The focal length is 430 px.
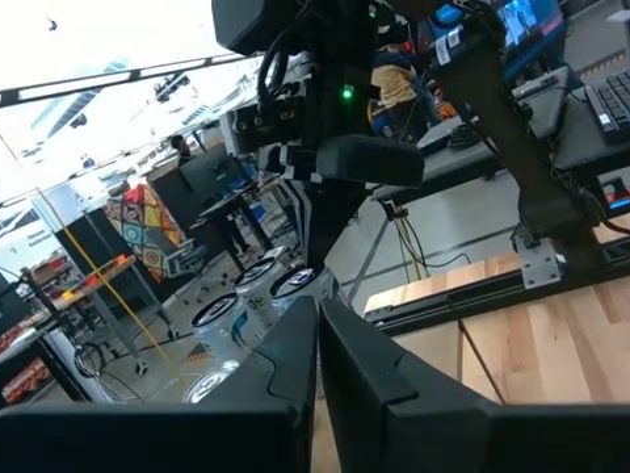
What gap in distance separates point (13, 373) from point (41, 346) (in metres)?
0.24

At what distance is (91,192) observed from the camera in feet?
15.12

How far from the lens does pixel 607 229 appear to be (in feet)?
2.33

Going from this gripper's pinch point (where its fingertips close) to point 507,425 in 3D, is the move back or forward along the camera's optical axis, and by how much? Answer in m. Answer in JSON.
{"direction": "back", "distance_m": 0.074}

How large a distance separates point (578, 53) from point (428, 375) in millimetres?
4398

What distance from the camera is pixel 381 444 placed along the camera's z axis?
61 millimetres

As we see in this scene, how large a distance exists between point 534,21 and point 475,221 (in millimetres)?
2185

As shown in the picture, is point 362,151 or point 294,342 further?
point 362,151

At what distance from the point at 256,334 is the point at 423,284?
0.56 m

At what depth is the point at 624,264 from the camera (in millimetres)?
619

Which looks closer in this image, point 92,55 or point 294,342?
point 294,342

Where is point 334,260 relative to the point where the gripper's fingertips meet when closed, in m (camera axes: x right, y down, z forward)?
(0.164, 0.205, 3.849)

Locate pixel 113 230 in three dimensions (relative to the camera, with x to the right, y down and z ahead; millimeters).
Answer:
(-2219, -65, 4491)

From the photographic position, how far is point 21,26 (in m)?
3.06

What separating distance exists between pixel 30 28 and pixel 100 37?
1.875 ft

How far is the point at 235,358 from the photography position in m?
0.38

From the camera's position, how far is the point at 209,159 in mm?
4303

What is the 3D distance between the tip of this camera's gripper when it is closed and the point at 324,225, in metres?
0.23

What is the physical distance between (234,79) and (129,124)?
1.42m

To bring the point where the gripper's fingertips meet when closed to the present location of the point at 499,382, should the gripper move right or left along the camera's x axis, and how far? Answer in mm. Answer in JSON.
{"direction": "right", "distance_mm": 233}

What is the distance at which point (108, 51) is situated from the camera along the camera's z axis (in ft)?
11.83

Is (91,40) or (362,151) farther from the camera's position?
(91,40)

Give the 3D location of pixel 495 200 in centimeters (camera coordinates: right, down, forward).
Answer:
(137.0, -27.6, 337.9)

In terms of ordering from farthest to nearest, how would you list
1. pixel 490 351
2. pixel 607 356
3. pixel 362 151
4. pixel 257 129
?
pixel 490 351
pixel 607 356
pixel 257 129
pixel 362 151

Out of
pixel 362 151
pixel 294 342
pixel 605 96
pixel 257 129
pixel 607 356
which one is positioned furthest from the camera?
pixel 605 96

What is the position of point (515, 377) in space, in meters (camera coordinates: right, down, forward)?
(0.252, 0.179, 0.557)

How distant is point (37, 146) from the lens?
426.7 cm
